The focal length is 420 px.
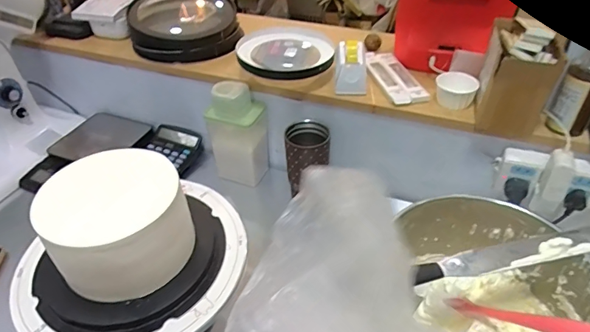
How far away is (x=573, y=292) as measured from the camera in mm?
481

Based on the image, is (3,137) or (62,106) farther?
(62,106)

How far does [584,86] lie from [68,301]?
0.737m

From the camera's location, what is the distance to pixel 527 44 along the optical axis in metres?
0.599

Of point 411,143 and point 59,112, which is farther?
point 59,112

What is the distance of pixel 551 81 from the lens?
1.947 ft

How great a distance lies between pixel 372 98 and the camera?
736 millimetres

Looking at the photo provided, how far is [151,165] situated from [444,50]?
544 mm

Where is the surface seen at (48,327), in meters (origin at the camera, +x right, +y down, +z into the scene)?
(-0.284, 0.186, 0.489)

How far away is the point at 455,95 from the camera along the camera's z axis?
704mm

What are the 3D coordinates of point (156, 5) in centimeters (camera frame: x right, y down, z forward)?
(-31.3, -36.3, 95.6)

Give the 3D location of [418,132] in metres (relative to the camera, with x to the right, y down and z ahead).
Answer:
(0.210, -0.056, 0.722)

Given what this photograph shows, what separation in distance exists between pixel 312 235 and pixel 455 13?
685 mm

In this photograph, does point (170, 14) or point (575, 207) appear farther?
point (170, 14)

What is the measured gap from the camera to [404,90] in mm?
733

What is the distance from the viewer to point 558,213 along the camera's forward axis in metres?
0.707

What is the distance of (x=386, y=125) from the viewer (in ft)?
2.389

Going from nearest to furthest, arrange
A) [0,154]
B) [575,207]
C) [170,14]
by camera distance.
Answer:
[575,207]
[0,154]
[170,14]

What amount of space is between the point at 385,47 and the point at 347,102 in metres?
0.208

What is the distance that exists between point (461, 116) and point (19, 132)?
914mm

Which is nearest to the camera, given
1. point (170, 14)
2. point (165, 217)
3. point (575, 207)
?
point (165, 217)

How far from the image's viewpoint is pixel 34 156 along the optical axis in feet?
2.982

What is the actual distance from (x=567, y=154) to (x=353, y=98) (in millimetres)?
335
